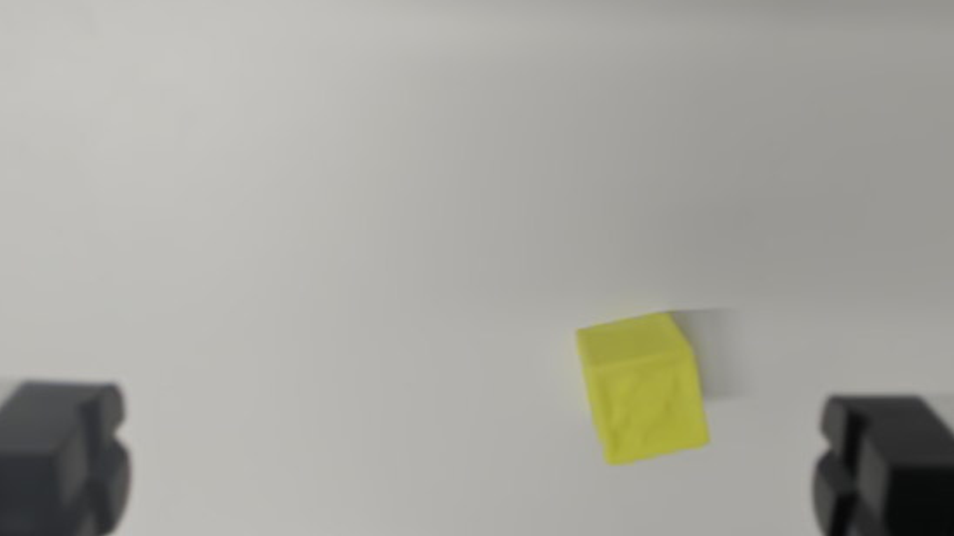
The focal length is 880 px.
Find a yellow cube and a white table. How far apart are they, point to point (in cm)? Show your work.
Yellow cube: at (643, 387), depth ≈ 45.0 cm
White table: at (345, 105), depth ≈ 46.8 cm
Gap in the image plane ≈ 21.2 cm
Depth gap = 46.8 - 45.0 = 1.8 cm
Total distance = √(gap in the image plane² + depth gap²) = √(21.2² + 1.8²) = 21.3 cm
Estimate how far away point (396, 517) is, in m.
0.518
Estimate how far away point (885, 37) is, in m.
0.470
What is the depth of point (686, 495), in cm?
52.0
